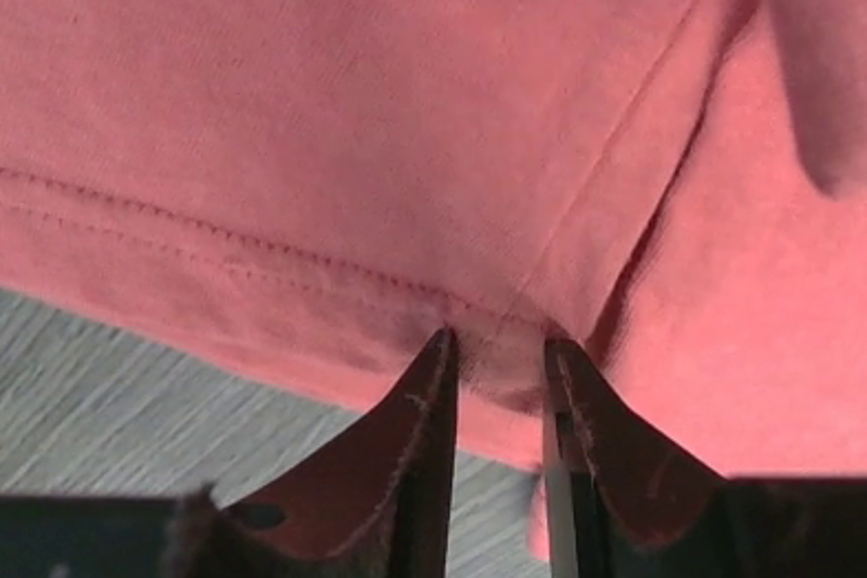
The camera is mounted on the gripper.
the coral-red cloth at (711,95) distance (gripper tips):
5.6 cm
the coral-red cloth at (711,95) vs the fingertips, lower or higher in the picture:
higher
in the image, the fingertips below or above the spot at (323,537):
above
